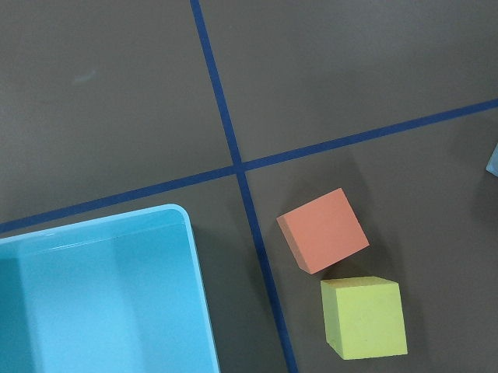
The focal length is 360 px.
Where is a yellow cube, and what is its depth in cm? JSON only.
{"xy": [364, 317], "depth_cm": 33.1}
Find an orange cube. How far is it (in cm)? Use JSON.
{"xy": [322, 230], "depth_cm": 34.0}
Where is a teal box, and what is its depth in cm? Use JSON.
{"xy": [180, 233], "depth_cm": 38.8}
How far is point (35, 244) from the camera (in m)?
0.324
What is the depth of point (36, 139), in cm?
39.4
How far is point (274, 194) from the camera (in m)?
0.400
